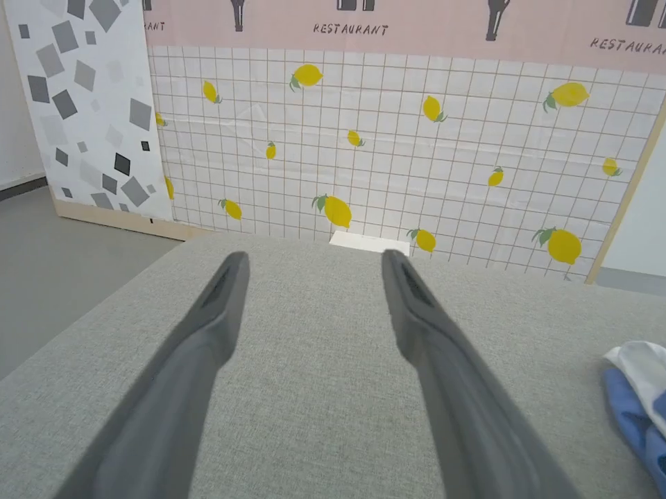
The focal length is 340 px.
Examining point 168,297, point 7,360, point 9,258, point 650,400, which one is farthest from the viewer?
point 9,258

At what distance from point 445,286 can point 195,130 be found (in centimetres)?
89.2

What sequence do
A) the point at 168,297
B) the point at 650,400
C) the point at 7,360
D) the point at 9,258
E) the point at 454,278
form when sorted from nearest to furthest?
the point at 650,400, the point at 168,297, the point at 454,278, the point at 7,360, the point at 9,258

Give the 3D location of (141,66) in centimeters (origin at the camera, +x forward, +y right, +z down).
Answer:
(92.4, -55.6, -53.7)

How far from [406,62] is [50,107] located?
46.06 inches

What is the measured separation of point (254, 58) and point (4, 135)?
1.381 m

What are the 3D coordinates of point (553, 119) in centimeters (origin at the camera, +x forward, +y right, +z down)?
(79.8, 50.1, -29.6)

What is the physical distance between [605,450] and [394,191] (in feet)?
2.542

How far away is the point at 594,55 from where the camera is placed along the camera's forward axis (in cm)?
72.7

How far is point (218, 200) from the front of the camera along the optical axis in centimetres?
109.2

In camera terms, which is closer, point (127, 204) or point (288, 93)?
point (288, 93)

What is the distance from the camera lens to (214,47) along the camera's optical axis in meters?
0.867

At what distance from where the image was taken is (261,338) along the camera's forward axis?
313 mm

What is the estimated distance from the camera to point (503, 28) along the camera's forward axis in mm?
737

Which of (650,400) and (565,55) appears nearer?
(650,400)

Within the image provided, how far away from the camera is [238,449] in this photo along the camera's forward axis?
223 millimetres

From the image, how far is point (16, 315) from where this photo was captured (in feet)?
2.774

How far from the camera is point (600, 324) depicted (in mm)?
369

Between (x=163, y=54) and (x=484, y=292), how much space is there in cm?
101.5

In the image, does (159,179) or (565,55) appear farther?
(159,179)

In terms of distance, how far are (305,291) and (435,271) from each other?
6.84 inches

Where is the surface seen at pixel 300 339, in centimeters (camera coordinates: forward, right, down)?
(31.5, -3.1, 8.2)

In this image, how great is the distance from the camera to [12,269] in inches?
39.88
